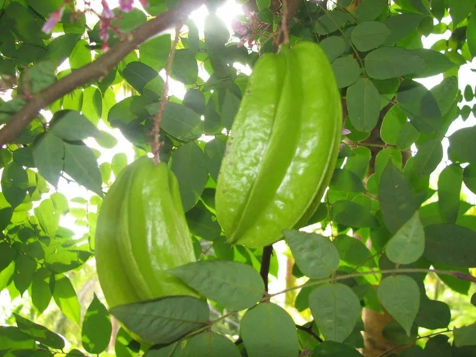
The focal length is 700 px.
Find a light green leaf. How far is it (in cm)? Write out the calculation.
Position in the image: (223, 282)
Edge pixels: (169, 270), (263, 292)
Apparent span = √((263 − 169)² + (292 − 270)²) = 97 px
Real span ≈ 4.8 cm
Distance from the camera = focal length × real span / apparent span = 700 × 4.8 / 97 = 34.6 cm
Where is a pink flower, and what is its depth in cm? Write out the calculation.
Position in the image: (52, 20)
Edge pixels: (43, 31), (64, 5)
Apparent span = √((64 − 43)² + (31 − 5)²) = 33 px
Real span ≈ 1.6 cm
Distance from the camera = focal length × real span / apparent span = 700 × 1.6 / 33 = 33.9 cm
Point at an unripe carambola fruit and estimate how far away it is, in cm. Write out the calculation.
Position in the image: (280, 147)
Edge pixels: (248, 246), (313, 42)
Apparent span = √((313 − 248)² + (246 − 42)²) = 214 px
Real span ≈ 10.8 cm
Distance from the camera = focal length × real span / apparent span = 700 × 10.8 / 214 = 35.3 cm
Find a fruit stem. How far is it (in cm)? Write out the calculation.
Position in the image: (163, 100)
Edge pixels: (153, 162), (177, 26)
Apparent span = √((177 − 153)² + (162 − 26)²) = 138 px
Real span ≈ 7.2 cm
Distance from the camera = focal length × real span / apparent span = 700 × 7.2 / 138 = 36.5 cm
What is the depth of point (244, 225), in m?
0.35
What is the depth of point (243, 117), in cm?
34.5
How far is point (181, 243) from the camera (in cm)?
35.5
